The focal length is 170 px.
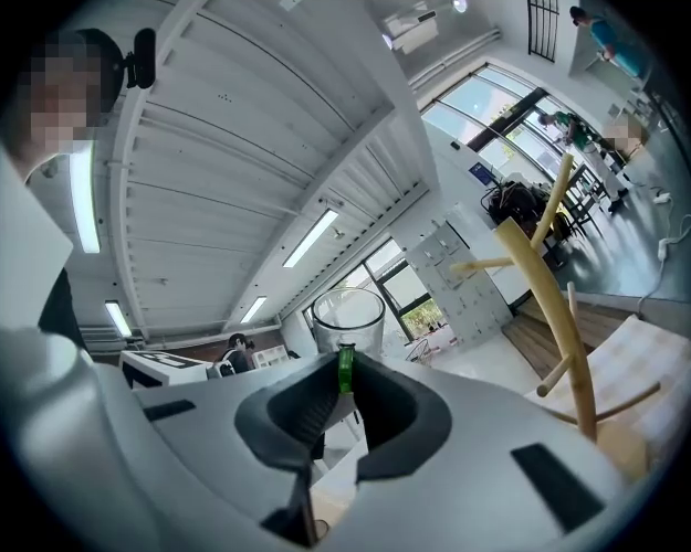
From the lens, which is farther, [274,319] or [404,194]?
[274,319]

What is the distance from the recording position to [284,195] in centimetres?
187.6

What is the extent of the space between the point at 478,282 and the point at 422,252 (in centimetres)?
95.9

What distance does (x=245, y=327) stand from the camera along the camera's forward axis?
4.183 metres

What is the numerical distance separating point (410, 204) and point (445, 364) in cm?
289.5

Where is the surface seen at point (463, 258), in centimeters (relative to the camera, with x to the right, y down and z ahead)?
(175.9, -24.9, 217.6)

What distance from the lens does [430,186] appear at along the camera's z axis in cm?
267.0

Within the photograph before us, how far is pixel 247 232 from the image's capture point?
2.032m

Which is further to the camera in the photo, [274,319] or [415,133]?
[274,319]

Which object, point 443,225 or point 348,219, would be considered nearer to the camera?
point 443,225

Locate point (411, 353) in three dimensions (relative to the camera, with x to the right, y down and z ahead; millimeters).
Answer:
(1196, 1413, 2754)

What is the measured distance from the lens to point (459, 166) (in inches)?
97.35

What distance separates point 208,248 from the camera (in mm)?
1871

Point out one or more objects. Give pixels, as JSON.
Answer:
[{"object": "cup", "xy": [351, 315]}, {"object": "green handle", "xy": [345, 369]}]

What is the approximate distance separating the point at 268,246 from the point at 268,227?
0.305m

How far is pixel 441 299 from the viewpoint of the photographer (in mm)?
2362

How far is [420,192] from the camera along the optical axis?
288.0cm

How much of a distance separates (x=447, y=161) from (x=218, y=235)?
13.494 ft
